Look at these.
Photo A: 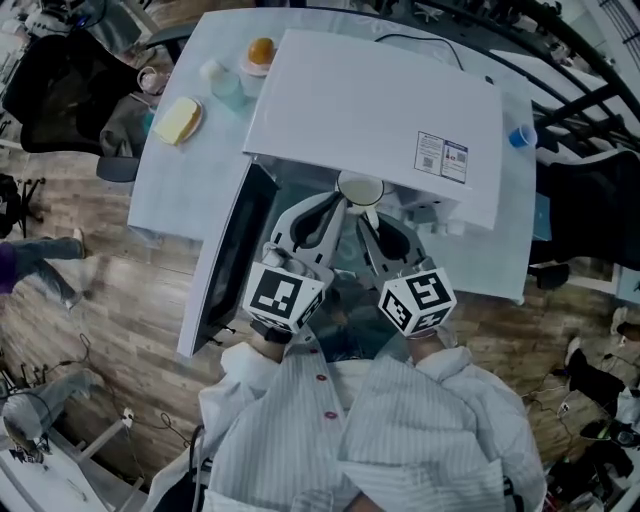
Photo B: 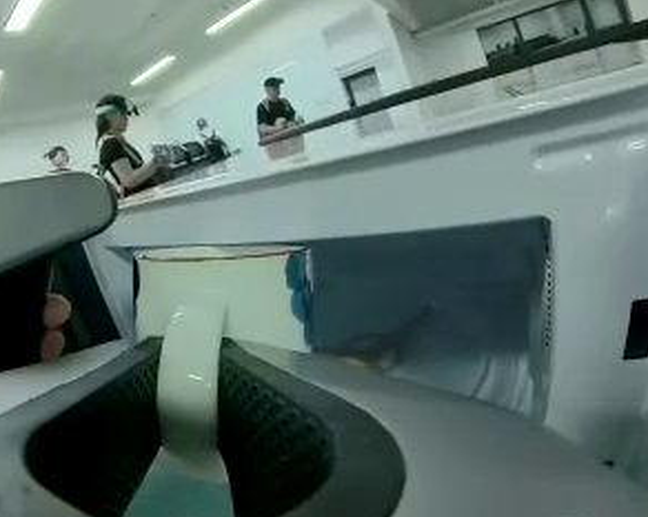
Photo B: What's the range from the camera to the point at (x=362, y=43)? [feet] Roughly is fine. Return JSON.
{"result_ft": 14}
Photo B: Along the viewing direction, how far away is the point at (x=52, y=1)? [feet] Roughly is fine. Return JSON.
{"result_ft": 7}
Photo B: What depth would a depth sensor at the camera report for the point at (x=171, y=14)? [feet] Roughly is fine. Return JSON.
{"result_ft": 12}
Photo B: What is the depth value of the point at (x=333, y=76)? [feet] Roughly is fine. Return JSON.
{"result_ft": 15}
